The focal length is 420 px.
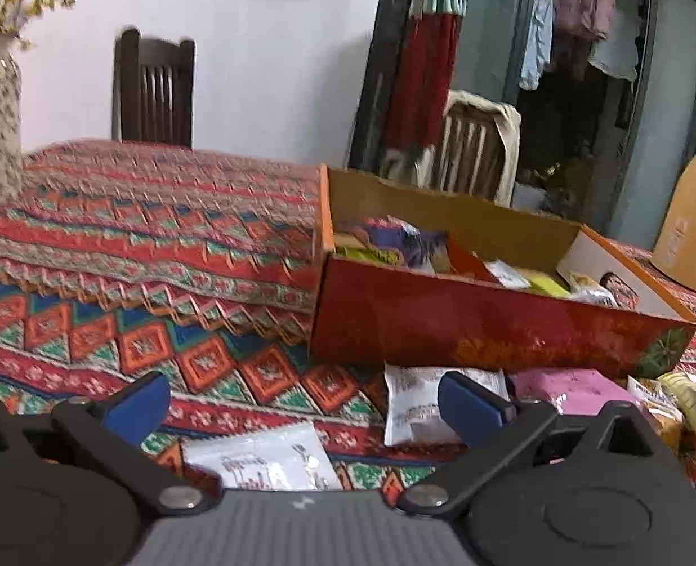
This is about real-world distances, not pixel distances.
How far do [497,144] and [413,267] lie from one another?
157.5 cm

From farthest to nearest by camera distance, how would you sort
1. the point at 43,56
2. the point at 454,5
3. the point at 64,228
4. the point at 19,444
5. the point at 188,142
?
the point at 454,5
the point at 188,142
the point at 43,56
the point at 64,228
the point at 19,444

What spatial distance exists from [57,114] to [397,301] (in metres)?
0.684

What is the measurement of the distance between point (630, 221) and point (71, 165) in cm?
285.4

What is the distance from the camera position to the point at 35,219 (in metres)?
0.327

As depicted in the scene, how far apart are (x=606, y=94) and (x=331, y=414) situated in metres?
4.367

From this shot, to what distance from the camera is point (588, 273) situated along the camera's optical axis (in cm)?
43.4

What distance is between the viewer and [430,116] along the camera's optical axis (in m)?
1.501

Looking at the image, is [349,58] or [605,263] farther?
[349,58]

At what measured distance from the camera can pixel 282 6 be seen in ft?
5.219

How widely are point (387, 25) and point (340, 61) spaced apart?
0.302 m

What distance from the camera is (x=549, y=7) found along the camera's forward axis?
2125 mm

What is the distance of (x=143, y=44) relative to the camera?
2.404 ft

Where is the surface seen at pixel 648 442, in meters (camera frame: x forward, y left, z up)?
(0.077, -0.074, -0.039)

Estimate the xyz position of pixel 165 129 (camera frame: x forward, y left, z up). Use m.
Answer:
(0.984, 0.474, 0.407)

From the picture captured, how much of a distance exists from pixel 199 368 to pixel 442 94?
152.6 cm

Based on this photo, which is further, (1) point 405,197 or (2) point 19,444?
(1) point 405,197

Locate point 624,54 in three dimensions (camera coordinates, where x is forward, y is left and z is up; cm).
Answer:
(222.4, -205.5, 160.4)

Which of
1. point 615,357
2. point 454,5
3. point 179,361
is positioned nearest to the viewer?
point 179,361

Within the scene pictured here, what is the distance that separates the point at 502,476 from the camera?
2.84 inches

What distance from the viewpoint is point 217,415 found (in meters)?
0.196

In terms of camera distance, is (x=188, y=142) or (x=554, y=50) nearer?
(x=188, y=142)

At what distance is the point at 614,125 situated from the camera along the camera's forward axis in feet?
10.252
